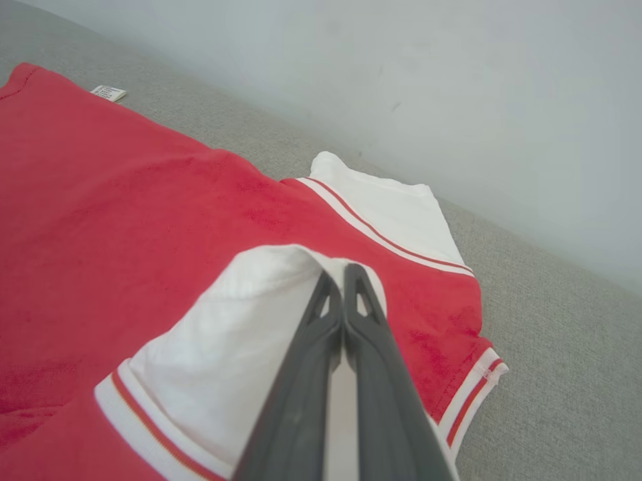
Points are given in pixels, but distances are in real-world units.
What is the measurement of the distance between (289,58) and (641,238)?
1.634 ft

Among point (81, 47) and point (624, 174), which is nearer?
point (624, 174)

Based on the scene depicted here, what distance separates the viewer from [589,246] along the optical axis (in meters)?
0.384

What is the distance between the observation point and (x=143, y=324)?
17.4 centimetres

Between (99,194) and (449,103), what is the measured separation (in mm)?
358

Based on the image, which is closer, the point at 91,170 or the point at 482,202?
the point at 91,170

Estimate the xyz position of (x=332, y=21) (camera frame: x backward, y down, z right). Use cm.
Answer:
(-39.8, -25.7, 1.4)

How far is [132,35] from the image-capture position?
57.8 cm

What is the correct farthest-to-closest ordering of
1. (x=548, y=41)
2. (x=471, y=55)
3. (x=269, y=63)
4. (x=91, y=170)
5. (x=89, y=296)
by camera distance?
(x=269, y=63), (x=471, y=55), (x=548, y=41), (x=91, y=170), (x=89, y=296)

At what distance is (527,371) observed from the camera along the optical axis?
0.603 ft

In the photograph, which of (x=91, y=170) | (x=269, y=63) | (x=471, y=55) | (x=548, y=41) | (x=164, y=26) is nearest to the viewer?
(x=91, y=170)

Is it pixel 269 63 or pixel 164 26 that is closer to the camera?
pixel 269 63

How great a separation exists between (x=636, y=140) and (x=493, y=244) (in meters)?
0.207

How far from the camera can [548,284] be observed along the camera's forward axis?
0.238 metres

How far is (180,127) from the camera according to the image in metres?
0.314

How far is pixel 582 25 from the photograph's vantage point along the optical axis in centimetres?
27.8

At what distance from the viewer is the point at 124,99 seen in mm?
335

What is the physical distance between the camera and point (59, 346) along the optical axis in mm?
164

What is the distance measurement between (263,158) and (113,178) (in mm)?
113

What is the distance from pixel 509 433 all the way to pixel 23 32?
0.630 m

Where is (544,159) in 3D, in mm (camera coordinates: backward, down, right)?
(-358, -95, 258)

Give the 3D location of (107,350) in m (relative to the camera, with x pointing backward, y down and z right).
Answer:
(-0.164, 0.054, -0.104)

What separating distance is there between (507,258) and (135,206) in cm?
27.9
